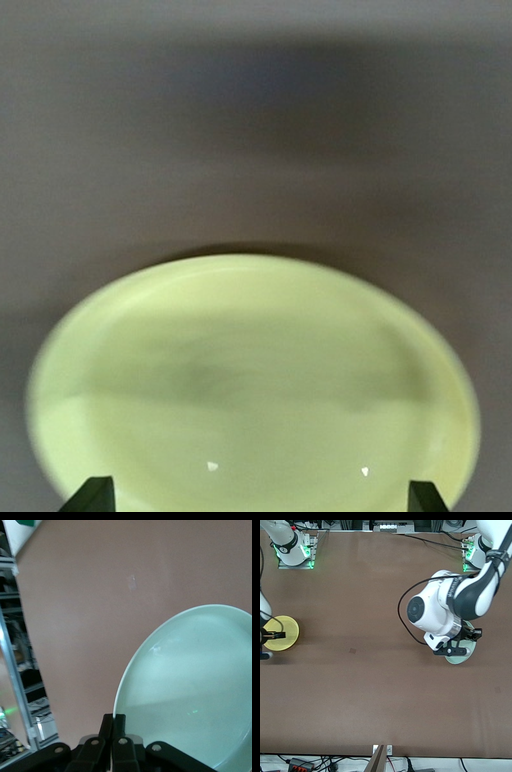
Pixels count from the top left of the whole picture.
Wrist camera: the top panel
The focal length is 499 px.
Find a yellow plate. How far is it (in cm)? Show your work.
Location: (258, 410)
Edge pixels: (27, 394), (479, 444)
Apparent span = sqrt((479 - 27)**2 + (444 - 394)**2) = 455 px
Actual span ~ 18.7 cm
Distance = focal length * actual span / apparent span = 499 * 18.7 / 455 = 20.5 cm
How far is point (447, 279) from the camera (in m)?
0.19
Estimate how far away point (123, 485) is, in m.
0.24
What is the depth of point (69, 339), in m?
0.19
